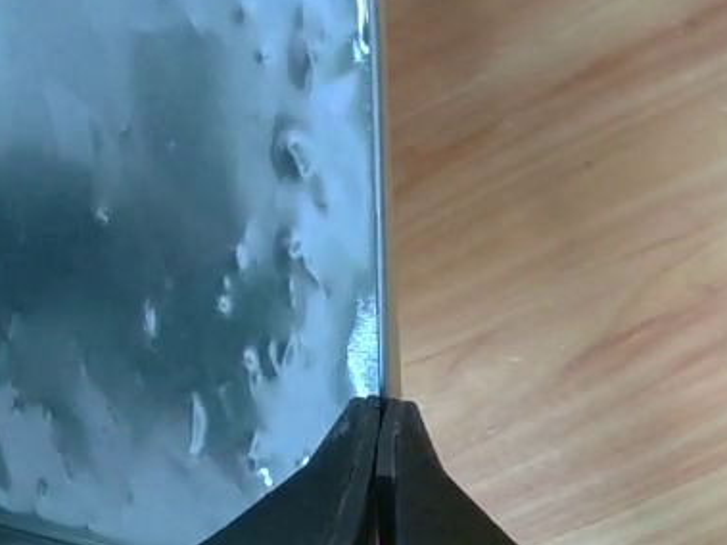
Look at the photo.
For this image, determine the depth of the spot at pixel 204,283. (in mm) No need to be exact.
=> 185
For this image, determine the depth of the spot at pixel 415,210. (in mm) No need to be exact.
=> 327
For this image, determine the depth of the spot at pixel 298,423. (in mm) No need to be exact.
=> 171
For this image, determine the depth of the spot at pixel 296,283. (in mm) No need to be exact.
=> 172
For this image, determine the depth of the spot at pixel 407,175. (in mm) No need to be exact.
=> 327
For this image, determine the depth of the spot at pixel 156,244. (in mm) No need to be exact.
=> 193
